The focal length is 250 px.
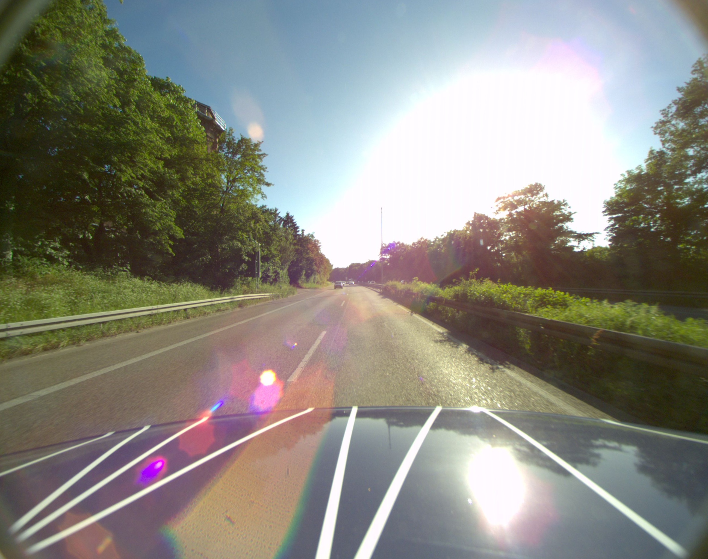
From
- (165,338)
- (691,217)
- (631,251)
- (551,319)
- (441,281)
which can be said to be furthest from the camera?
(441,281)

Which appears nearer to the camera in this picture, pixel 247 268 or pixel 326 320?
pixel 326 320

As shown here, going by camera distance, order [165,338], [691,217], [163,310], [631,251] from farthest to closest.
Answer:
[631,251] → [691,217] → [163,310] → [165,338]

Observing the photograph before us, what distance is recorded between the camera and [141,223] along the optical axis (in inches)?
535

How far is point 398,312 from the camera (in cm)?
1265

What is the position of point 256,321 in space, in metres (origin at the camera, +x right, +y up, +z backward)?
(-4.36, -1.75, -10.99)

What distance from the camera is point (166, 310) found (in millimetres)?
10599

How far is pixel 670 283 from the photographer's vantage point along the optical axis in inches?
650

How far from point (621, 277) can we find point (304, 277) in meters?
48.5

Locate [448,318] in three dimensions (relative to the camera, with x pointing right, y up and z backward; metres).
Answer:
(3.42, -1.32, -9.09)

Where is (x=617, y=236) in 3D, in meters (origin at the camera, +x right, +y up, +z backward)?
(18.86, 3.29, -17.86)

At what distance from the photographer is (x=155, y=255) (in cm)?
1677

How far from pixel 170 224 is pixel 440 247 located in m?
54.1

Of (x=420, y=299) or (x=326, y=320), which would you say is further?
(x=420, y=299)

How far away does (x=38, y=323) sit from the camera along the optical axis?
6.90 meters

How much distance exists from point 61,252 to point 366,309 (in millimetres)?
14376

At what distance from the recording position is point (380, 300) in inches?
810

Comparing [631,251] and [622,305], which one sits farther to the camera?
[631,251]

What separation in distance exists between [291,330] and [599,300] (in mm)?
21297

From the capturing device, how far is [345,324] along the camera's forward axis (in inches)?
379

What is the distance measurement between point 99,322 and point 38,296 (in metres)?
3.06

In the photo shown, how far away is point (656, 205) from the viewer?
17963mm

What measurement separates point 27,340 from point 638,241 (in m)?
32.3
